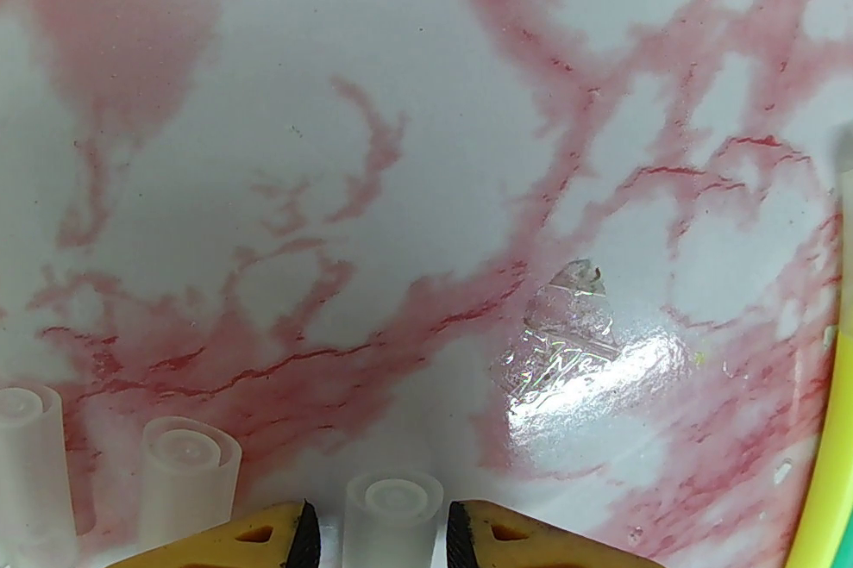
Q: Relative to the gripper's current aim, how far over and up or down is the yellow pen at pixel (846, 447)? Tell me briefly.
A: Approximately 4.7 inches to the right and 0.3 inches down.
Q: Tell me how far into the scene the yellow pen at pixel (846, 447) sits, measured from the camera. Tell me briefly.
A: It's about 3.8 inches away.
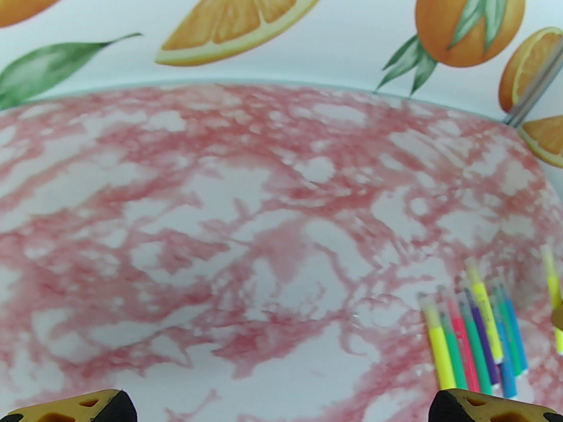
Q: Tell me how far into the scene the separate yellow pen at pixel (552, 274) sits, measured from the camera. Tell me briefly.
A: It's about 11.2 inches away.
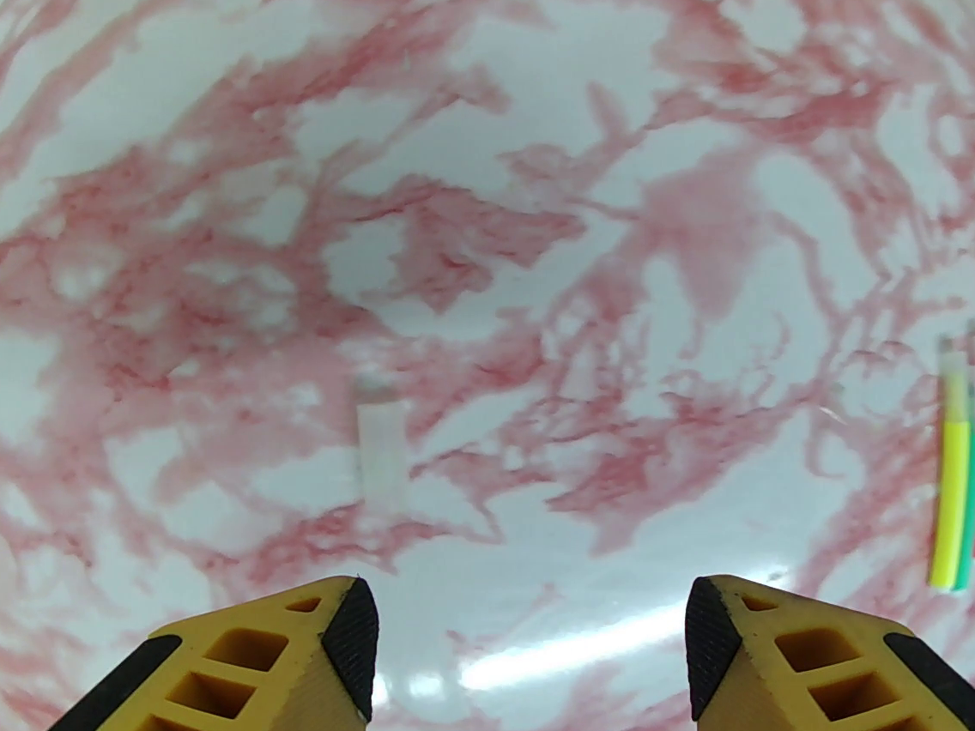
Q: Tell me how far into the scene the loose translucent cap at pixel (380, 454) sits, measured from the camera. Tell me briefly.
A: It's about 7.4 inches away.
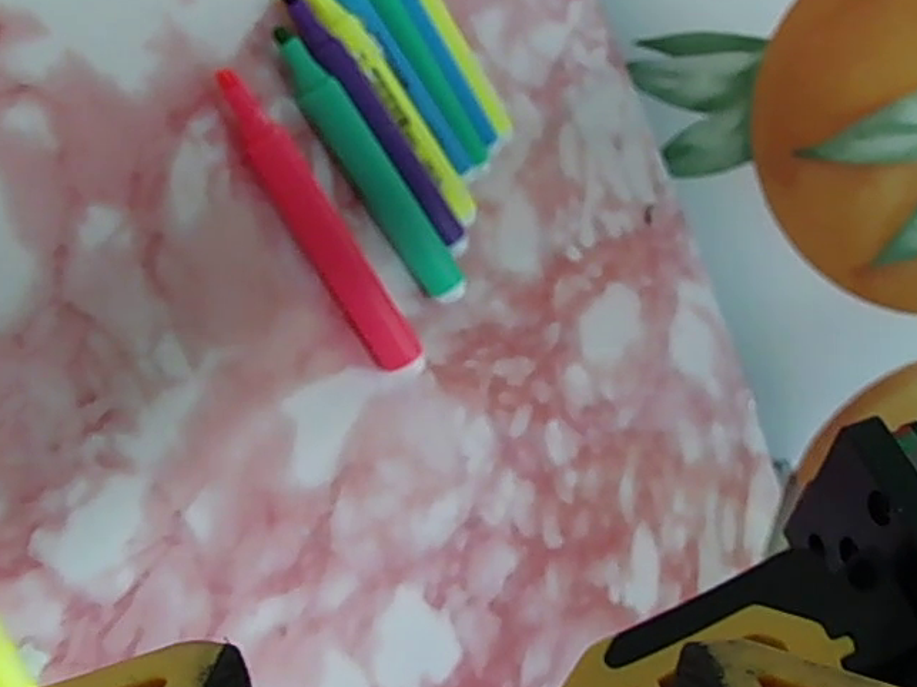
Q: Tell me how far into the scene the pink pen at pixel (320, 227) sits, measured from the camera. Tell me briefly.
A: It's about 12.4 inches away.
